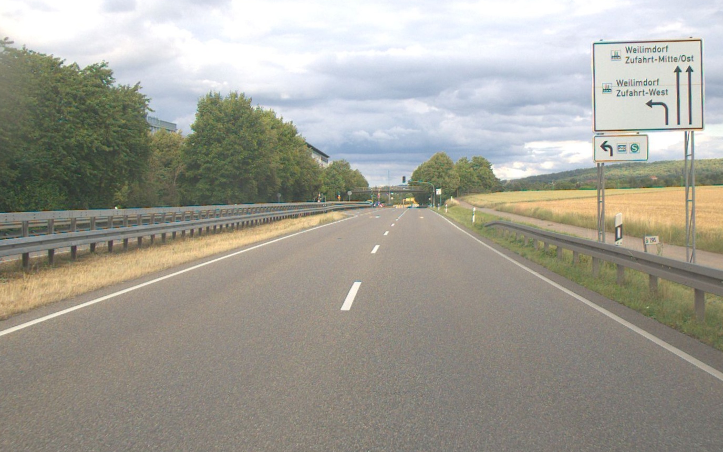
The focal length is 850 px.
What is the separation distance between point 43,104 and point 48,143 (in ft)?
9.24

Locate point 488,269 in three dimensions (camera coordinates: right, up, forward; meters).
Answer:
(2.68, -0.89, 17.87)

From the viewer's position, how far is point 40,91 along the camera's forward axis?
137ft

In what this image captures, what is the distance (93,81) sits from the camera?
53.0 meters

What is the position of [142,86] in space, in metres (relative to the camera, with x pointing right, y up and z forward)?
(-14.18, 8.59, 55.37)

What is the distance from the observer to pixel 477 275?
54.0ft

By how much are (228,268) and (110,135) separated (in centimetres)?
3746

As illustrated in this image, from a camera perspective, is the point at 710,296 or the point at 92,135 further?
the point at 92,135

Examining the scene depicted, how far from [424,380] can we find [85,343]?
3709 mm

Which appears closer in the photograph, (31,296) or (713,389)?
(713,389)

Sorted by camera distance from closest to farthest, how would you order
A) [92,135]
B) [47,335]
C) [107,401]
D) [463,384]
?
[107,401] < [463,384] < [47,335] < [92,135]

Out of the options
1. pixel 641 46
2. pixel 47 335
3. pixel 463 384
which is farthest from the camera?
pixel 641 46

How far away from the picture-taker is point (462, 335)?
30.8 ft

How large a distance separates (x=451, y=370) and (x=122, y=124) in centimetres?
4780

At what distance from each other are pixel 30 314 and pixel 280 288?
4.24 m

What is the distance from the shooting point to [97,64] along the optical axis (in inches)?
2133

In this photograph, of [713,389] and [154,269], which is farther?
[154,269]

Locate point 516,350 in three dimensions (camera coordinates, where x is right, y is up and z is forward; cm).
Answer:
(156, -119, 850)

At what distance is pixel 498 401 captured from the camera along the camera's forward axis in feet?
21.1

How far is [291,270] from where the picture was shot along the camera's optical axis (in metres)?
17.5

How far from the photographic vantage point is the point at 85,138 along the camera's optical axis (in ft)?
167

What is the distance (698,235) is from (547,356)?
3278cm

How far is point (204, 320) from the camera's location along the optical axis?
10506 mm
